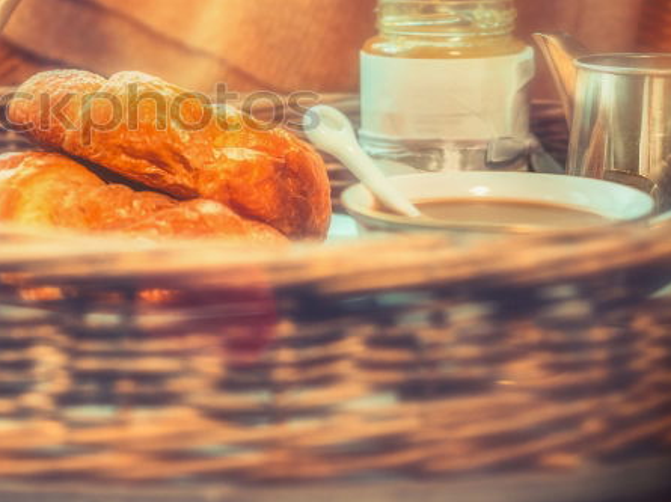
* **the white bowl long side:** 13 cm
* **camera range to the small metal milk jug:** 97 cm
